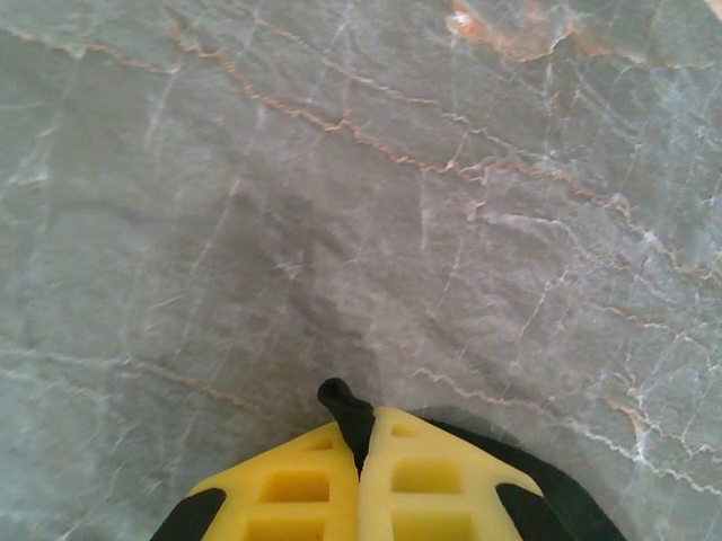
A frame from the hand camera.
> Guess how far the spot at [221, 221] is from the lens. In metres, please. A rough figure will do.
~0.09 m
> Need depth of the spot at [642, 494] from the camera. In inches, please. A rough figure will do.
~5 in
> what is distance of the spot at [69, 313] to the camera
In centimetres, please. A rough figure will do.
~8 cm
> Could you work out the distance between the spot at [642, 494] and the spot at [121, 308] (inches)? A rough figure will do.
~5 in
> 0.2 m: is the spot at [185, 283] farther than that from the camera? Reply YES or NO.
NO
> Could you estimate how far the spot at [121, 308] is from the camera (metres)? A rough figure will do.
~0.09 m
